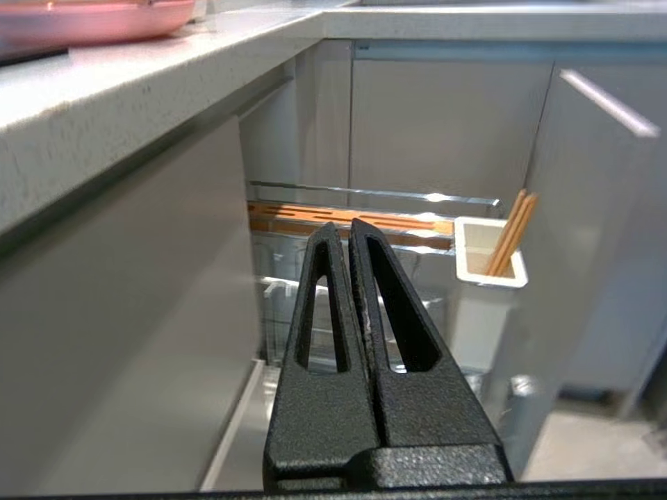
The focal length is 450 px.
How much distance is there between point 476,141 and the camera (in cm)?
78.3

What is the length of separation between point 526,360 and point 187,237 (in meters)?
0.518

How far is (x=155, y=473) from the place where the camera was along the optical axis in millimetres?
376

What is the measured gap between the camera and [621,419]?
99.2cm

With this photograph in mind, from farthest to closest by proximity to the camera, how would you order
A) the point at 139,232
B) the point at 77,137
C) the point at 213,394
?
the point at 213,394, the point at 139,232, the point at 77,137

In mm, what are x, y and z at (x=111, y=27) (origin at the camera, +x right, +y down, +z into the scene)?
(-184, -184, 361)

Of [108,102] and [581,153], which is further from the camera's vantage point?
[581,153]

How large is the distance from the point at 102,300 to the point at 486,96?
2.201ft

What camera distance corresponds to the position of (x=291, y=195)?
809mm

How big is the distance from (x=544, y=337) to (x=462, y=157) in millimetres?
339

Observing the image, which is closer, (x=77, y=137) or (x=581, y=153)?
(x=77, y=137)

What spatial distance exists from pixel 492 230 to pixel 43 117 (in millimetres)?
588

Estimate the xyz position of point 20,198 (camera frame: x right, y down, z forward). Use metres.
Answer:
(-0.130, -0.021, 0.178)

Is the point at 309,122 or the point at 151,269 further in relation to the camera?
the point at 309,122

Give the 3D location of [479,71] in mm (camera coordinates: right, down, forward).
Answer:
(228, -281, 729)

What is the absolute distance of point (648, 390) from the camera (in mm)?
1023

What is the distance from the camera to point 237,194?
19.30 inches

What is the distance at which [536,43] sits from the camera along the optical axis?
0.696 meters

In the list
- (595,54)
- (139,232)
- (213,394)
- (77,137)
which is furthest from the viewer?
(595,54)

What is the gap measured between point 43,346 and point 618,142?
0.507m

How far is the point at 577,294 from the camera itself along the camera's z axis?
1.701 feet

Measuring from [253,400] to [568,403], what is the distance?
2.491ft

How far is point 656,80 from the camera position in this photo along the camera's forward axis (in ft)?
2.282
